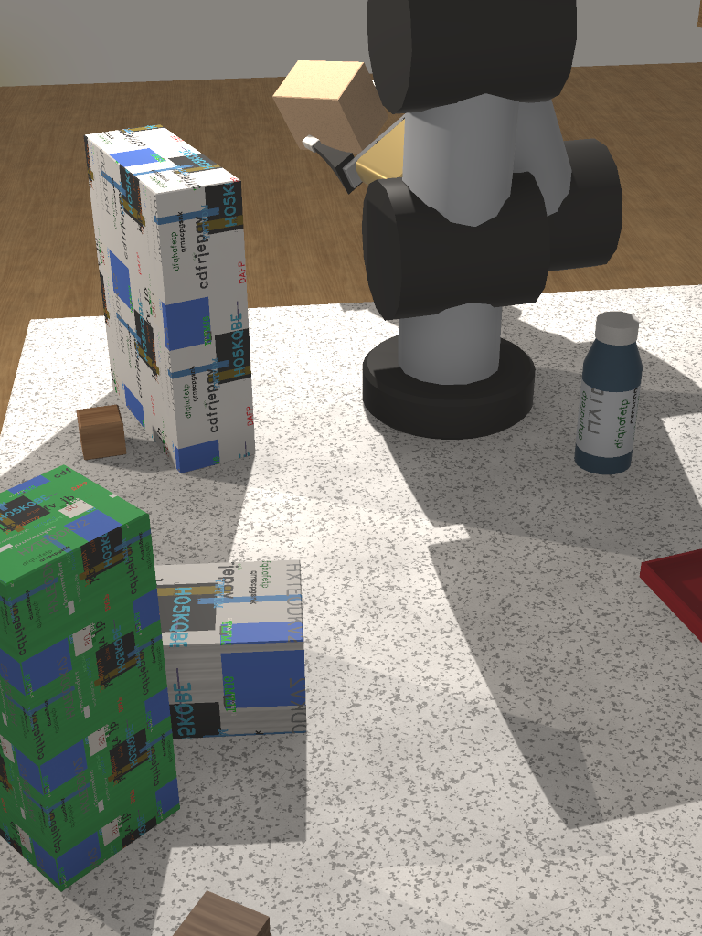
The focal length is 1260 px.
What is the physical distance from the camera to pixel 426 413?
0.97 m

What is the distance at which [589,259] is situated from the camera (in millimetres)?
1046

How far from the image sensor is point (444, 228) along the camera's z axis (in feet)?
3.00

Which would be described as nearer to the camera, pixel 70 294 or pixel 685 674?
pixel 685 674

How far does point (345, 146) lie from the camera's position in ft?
4.09

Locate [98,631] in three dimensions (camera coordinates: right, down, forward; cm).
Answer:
(-11.2, 7.2, 56.1)

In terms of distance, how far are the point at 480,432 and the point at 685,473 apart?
0.16 metres

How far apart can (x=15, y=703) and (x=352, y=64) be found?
83.7 cm

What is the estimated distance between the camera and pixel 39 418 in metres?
1.02

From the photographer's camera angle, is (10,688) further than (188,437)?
No

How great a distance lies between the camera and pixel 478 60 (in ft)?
2.74

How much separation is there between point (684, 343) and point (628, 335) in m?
0.27

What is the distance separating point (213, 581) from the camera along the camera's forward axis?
2.335 ft

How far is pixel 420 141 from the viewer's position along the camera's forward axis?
2.936 ft

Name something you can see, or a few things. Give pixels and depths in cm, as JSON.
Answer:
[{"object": "block", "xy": [101, 431], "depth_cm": 95.0}, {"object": "box", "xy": [331, 104], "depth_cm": 120.2}]

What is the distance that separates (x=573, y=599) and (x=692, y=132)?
3828 millimetres

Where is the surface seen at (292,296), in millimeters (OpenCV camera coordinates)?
(-145, -421, 3100)
